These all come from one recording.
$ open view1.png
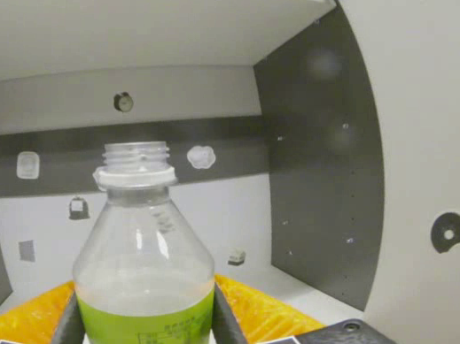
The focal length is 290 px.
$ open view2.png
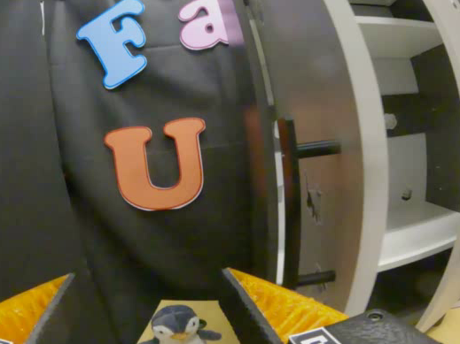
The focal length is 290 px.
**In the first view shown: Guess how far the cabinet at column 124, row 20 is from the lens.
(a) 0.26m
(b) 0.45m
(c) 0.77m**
(a)

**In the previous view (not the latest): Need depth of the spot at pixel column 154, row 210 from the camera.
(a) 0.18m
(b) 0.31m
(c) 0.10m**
(c)

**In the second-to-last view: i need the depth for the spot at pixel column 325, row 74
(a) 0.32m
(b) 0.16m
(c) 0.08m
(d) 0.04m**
(a)

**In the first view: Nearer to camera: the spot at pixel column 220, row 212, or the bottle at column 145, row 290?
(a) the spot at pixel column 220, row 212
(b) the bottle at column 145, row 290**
(b)

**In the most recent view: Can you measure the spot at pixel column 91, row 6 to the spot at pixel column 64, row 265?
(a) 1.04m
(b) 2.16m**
(a)

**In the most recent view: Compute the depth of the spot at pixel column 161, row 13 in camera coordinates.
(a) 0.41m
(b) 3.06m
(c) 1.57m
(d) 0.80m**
(d)

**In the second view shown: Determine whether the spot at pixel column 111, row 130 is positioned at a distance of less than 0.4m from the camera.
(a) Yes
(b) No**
(b)

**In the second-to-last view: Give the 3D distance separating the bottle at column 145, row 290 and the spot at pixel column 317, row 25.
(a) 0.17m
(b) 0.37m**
(b)

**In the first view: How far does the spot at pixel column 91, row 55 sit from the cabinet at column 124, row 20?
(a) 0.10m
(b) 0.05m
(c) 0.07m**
(a)

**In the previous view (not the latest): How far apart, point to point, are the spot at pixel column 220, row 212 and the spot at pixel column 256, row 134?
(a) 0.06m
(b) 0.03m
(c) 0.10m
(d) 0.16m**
(d)

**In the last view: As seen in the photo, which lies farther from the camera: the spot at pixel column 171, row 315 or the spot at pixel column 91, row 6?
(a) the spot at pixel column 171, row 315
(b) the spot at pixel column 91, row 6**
(b)

